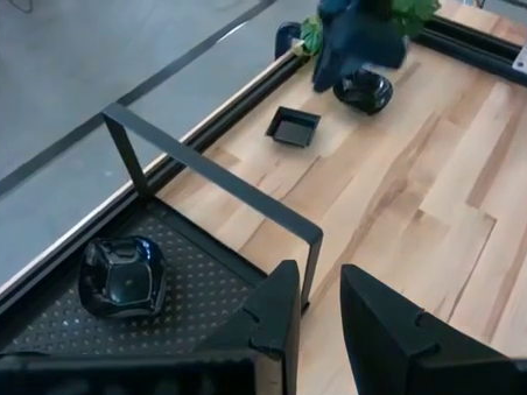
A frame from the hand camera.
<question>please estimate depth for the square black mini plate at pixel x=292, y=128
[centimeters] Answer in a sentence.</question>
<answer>The estimated depth of the square black mini plate at pixel x=292, y=128 from the camera is 52.6 centimetres.</answer>
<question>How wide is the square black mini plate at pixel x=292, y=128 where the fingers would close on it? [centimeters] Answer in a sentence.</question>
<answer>Side to side, the width of the square black mini plate at pixel x=292, y=128 is about 6.0 centimetres.</answer>
